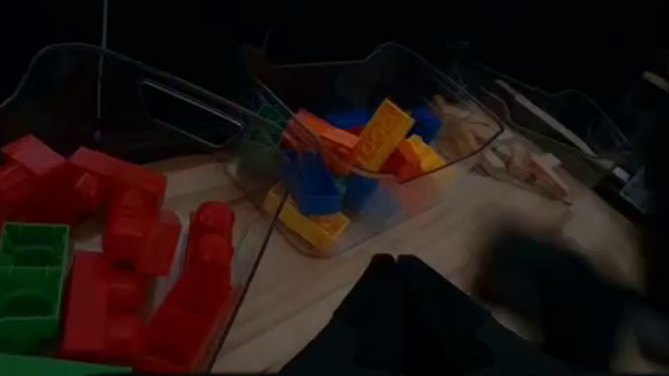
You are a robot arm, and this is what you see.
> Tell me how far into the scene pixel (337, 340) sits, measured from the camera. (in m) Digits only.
0.065
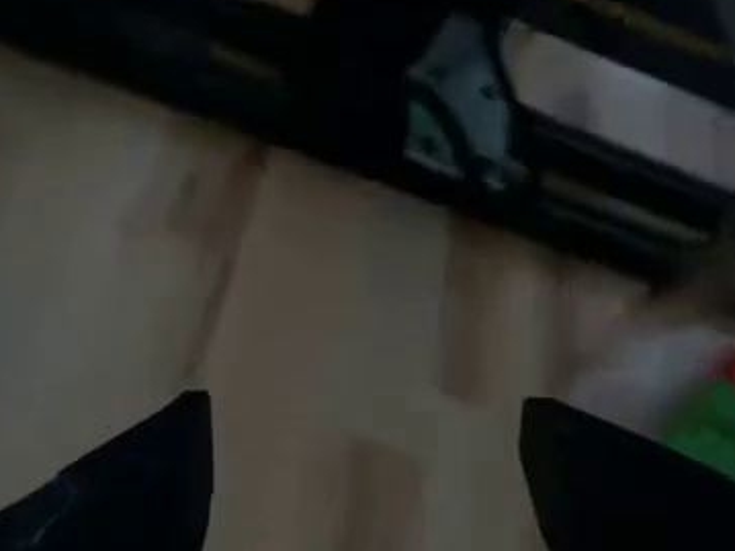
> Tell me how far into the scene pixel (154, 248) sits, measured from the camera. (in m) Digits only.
0.265
